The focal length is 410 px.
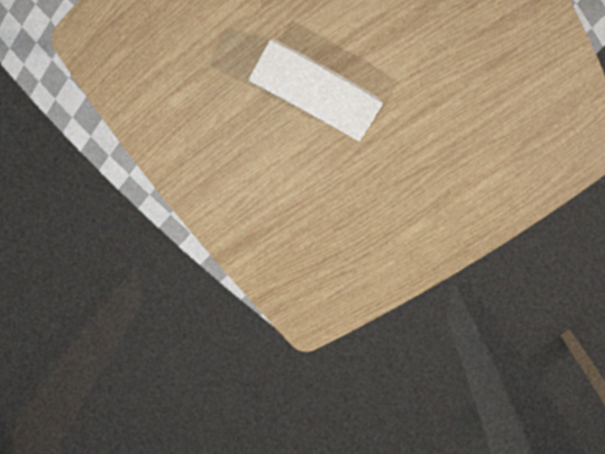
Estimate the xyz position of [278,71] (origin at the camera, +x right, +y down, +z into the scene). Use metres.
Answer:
(-0.018, -0.116, 0.294)

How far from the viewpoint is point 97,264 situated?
1336 millimetres

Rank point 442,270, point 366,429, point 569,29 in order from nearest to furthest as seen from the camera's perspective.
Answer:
point 569,29, point 442,270, point 366,429

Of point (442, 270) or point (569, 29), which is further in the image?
point (442, 270)

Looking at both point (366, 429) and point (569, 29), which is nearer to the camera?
point (569, 29)

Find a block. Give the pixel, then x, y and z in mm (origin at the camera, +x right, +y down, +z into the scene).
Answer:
(315, 89), at (9, -103, 298)

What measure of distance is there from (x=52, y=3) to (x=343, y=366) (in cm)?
139.5

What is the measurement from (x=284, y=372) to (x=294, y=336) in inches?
43.33

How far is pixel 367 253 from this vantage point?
403 mm

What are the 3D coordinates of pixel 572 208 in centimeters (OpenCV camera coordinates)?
(86.5, -4.8, 113.3)

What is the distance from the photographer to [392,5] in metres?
0.31

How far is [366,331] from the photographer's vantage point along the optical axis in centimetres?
136.7

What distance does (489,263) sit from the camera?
4.040 feet

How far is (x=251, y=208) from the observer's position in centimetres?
39.1

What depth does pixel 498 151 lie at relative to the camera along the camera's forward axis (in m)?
0.35

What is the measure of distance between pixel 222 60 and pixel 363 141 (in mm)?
143

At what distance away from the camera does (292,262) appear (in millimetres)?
413

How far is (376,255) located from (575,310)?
1330mm
